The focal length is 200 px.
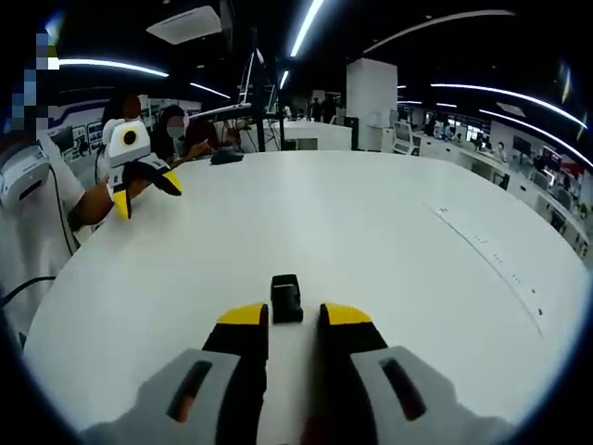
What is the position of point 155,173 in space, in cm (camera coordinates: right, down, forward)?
(-20.9, -7.6, 22.9)

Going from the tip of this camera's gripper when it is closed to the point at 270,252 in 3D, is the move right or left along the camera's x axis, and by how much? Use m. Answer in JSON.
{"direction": "left", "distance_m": 0.037}

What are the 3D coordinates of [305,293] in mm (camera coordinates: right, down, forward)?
(7, 54, 148)

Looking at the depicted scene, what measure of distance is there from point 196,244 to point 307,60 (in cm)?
600.4

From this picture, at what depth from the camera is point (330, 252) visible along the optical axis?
7.64 inches

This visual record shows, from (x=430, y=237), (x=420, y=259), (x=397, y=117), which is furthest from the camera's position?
(x=397, y=117)

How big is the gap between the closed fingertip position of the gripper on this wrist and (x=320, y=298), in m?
0.017

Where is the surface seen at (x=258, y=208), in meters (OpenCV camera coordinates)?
(-0.055, -0.024, 0.279)

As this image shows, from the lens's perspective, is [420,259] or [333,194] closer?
[420,259]

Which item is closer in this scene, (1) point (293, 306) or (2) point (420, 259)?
(1) point (293, 306)

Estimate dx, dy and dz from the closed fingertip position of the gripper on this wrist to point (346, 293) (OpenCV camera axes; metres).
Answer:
(0.029, 0.000, 0.021)

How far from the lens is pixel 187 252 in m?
0.188

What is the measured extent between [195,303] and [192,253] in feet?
0.227

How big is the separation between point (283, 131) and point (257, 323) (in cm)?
177.8

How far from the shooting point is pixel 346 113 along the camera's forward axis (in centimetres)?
461.1

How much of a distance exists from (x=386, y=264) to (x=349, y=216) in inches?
3.92

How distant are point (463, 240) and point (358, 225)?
0.170 m

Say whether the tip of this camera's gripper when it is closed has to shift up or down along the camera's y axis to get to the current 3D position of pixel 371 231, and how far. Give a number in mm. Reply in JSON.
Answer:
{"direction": "up", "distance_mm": 48}

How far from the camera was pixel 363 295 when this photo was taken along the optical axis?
0.145 m

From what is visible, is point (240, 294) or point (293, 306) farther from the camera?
point (240, 294)

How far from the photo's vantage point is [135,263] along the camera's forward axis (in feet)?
0.535

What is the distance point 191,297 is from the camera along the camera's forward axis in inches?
5.46

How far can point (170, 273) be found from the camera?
0.158 meters

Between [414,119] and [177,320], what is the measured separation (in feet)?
20.782

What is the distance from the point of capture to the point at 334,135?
2.004 metres

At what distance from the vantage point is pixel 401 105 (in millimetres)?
4393

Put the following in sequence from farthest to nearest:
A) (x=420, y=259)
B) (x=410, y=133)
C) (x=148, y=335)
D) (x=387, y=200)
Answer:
1. (x=410, y=133)
2. (x=387, y=200)
3. (x=420, y=259)
4. (x=148, y=335)
